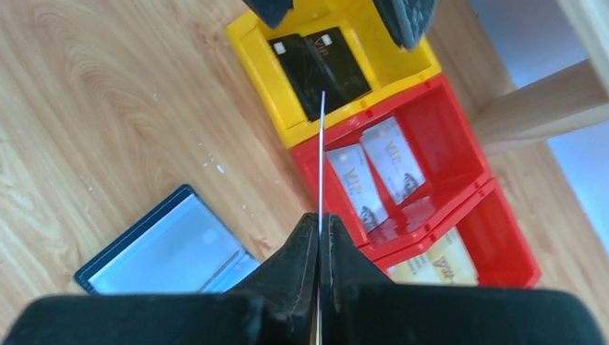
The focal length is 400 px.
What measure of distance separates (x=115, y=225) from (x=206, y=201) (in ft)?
0.232

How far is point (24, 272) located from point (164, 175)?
11.1 centimetres

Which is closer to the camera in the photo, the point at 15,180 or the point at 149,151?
the point at 15,180

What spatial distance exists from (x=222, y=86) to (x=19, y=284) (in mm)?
214

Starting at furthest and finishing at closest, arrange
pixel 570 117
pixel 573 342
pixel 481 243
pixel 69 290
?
pixel 481 243 > pixel 570 117 > pixel 69 290 > pixel 573 342

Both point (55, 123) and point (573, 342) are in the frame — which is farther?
point (55, 123)

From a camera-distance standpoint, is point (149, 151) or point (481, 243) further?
point (481, 243)

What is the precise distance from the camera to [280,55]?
391 mm

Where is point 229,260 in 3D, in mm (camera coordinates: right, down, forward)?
(-60, 71, 322)

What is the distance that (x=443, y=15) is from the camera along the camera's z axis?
0.565m

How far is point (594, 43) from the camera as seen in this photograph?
11.76 inches

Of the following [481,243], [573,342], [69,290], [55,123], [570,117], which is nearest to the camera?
[573,342]

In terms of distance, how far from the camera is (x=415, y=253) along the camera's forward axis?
1.099 feet

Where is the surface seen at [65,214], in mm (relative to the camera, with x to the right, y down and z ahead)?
(-167, 29, 281)

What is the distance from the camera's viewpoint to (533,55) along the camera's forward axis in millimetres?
596

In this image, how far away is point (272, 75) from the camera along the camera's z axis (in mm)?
347

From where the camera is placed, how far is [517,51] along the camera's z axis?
60.9 centimetres

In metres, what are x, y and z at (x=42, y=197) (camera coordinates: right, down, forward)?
(-0.180, 0.017, 0.277)

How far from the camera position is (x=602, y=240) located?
0.654 metres

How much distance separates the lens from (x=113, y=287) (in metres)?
0.278

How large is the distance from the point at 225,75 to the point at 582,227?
0.614 metres

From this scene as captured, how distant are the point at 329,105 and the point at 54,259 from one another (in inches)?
10.55

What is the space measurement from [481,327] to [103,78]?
1.125ft
